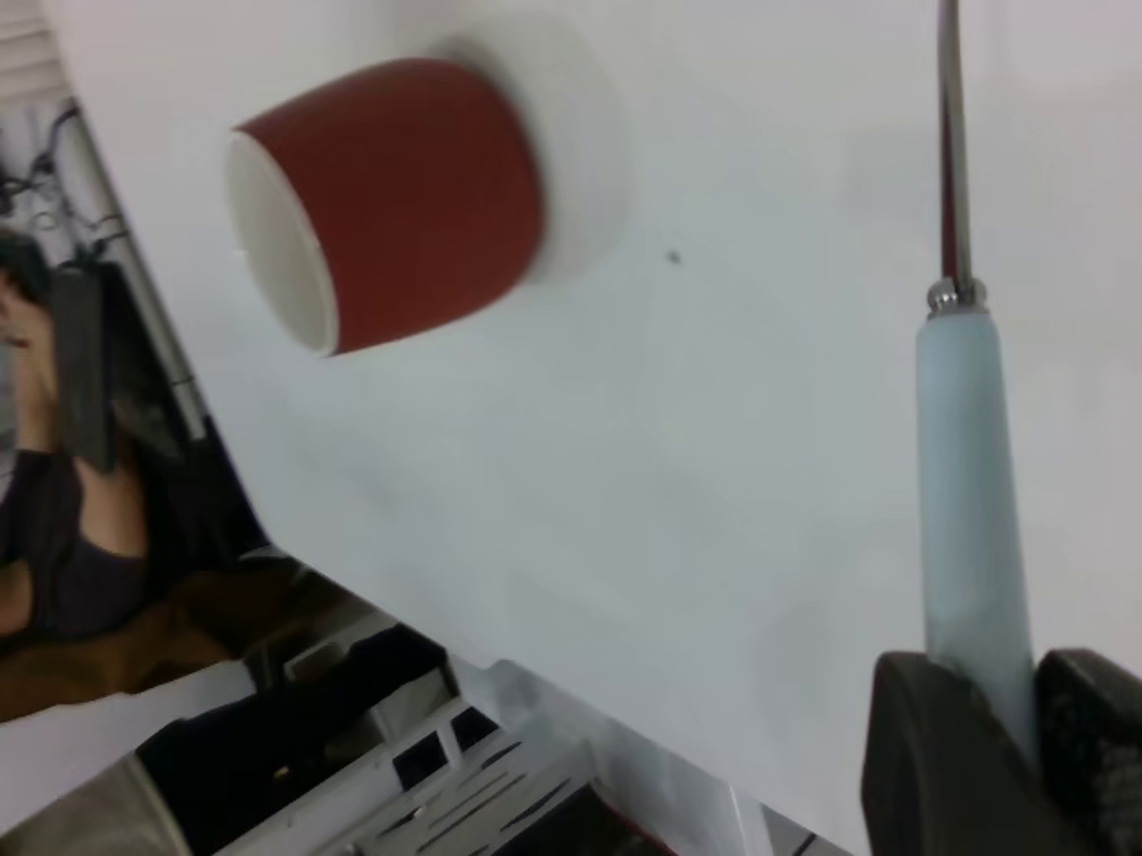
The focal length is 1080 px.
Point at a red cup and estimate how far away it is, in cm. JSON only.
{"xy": [386, 205], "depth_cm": 34.4}
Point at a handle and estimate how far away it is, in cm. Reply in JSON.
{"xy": [976, 628], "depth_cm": 12.0}
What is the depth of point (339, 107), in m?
0.35
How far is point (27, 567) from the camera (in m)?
2.12
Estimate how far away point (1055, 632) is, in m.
0.28
